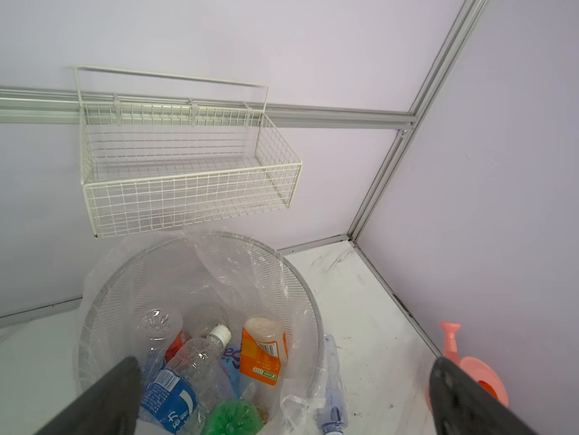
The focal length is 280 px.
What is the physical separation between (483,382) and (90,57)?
822 mm

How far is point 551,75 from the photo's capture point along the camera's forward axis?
0.512 metres

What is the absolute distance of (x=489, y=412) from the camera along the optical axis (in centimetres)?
7.2

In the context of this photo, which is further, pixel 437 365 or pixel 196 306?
pixel 196 306

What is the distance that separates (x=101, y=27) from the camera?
34.0 cm

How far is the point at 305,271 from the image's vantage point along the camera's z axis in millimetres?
796

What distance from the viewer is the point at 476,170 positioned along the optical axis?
2.106 feet

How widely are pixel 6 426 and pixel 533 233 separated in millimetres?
957

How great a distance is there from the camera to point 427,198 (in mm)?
753

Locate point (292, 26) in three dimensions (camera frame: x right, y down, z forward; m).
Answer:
(0.004, -0.282, 0.446)

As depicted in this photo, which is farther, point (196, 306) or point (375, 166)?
point (375, 166)

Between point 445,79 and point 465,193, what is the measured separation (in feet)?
0.835

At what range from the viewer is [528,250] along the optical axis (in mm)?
582

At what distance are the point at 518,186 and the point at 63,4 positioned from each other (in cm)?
78.4

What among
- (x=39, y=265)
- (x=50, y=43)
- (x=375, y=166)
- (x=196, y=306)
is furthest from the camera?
(x=375, y=166)

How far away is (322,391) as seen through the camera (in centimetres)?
29.6

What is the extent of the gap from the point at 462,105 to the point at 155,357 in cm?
75.9

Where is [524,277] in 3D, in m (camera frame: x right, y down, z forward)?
(0.488, 0.116, 0.596)

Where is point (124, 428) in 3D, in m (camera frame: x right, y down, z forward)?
(-0.048, 0.057, 0.084)

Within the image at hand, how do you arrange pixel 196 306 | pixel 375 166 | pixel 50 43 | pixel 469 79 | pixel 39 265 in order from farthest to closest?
pixel 375 166 → pixel 469 79 → pixel 39 265 → pixel 196 306 → pixel 50 43

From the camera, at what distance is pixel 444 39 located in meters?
0.624

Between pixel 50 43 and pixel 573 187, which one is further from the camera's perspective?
pixel 573 187

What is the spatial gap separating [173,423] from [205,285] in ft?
0.551
